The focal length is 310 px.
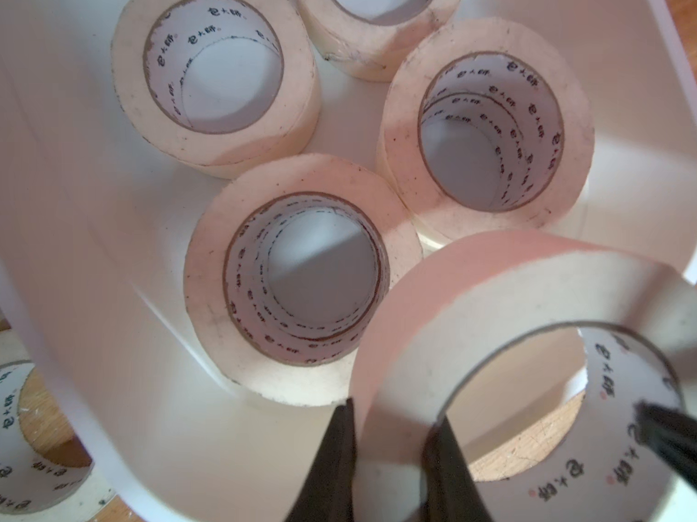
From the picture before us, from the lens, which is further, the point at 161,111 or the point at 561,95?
the point at 161,111

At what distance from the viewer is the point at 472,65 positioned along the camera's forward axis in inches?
6.21

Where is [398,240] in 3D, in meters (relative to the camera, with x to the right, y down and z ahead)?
(0.027, -0.010, 0.155)

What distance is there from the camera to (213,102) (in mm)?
227

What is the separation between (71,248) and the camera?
6.83 inches

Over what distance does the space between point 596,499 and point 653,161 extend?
0.179 m

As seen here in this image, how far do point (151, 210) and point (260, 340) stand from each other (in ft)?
0.436

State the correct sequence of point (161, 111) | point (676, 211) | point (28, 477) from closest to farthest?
point (676, 211) → point (161, 111) → point (28, 477)

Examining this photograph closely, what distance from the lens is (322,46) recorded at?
0.678 feet

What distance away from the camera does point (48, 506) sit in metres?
0.204

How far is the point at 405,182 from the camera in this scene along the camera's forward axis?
0.155m

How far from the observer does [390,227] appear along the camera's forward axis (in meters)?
0.155

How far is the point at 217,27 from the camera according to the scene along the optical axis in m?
0.214

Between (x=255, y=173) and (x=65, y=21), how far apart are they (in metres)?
0.201

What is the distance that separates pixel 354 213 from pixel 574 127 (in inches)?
5.03

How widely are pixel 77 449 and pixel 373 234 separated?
24.8 centimetres

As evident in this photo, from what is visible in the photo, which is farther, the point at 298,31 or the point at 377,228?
the point at 298,31

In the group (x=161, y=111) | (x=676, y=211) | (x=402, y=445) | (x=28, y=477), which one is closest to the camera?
(x=402, y=445)

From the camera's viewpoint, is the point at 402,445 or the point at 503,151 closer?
the point at 402,445

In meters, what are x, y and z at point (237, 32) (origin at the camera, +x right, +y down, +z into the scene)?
(-0.076, -0.150, 0.220)

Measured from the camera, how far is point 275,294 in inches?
8.85

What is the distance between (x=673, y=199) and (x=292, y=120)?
226 mm

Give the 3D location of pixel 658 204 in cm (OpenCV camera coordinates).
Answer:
(18.1, -3.1, 15.8)
